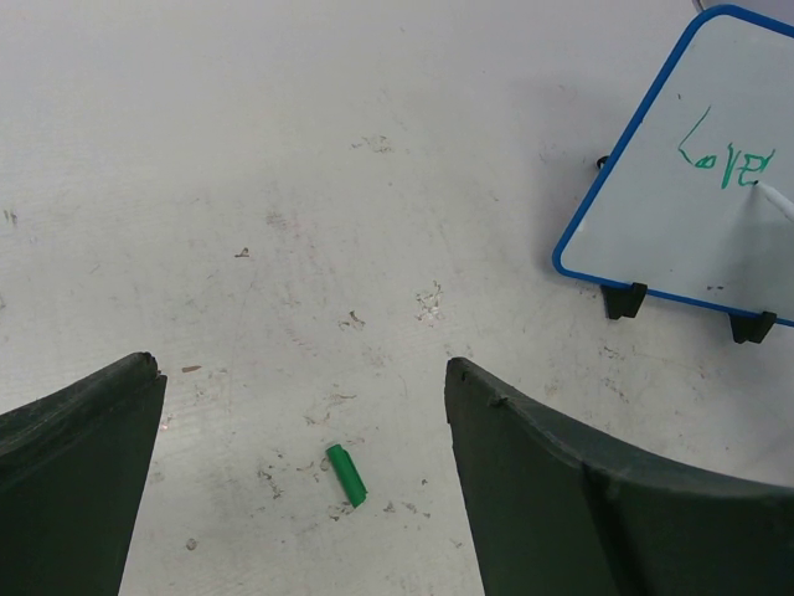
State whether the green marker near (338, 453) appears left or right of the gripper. Should be right.
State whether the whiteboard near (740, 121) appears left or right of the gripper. Should be right.
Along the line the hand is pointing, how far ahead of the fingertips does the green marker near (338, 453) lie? Approximately 7.3 centimetres.
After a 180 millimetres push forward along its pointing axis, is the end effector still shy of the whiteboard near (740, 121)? Yes.
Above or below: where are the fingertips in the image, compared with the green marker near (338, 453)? The fingertips appear above the green marker near (338, 453) in the image.
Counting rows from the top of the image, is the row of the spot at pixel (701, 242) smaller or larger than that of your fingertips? The row number is smaller for the spot at pixel (701, 242).
